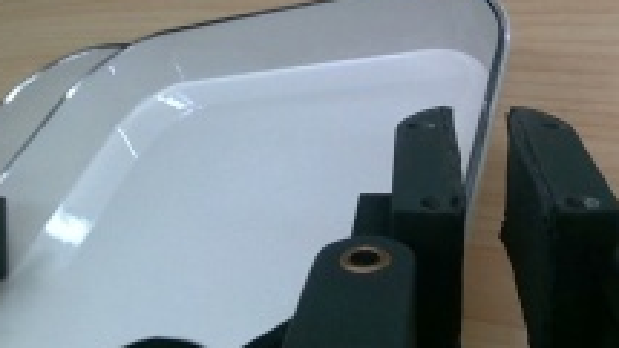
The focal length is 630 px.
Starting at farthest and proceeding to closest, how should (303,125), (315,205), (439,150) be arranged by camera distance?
1. (303,125)
2. (315,205)
3. (439,150)

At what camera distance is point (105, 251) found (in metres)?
0.195

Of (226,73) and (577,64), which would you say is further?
(226,73)

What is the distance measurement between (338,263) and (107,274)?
133 mm

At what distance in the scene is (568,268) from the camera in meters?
0.071

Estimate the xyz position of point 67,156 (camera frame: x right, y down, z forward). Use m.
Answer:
(-0.074, -0.006, 0.215)

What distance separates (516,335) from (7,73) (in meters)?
0.248

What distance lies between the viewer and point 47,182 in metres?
0.210

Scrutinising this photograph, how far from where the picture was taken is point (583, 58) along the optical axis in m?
0.183

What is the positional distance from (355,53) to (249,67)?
0.130ft

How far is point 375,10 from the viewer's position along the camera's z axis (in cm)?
18.8

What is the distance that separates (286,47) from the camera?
20.9 centimetres

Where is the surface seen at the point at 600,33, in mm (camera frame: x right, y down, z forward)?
(94, -45, 187)

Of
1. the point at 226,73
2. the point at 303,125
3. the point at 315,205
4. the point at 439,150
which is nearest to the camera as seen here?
the point at 439,150

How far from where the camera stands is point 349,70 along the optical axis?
20.0cm

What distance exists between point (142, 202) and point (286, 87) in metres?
0.056

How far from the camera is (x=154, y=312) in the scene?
6.85 inches

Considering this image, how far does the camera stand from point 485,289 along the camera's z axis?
0.494 ft

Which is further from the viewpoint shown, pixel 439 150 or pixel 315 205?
pixel 315 205

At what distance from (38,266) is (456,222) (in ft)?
0.521

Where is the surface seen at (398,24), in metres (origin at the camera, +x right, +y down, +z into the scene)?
(0.028, -0.046, 0.188)

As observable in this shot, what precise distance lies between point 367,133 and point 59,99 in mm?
104

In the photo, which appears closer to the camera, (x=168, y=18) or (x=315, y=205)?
(x=315, y=205)
